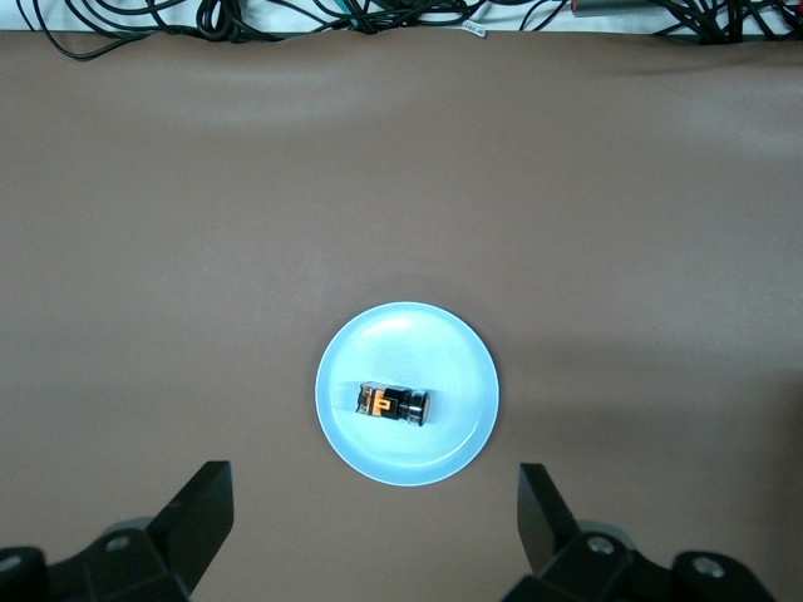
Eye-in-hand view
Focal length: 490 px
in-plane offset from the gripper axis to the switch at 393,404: left: 0.2 centimeters, down: 6.0 centimeters
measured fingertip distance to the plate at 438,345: 34.1 centimeters
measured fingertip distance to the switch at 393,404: 30.9 centimeters
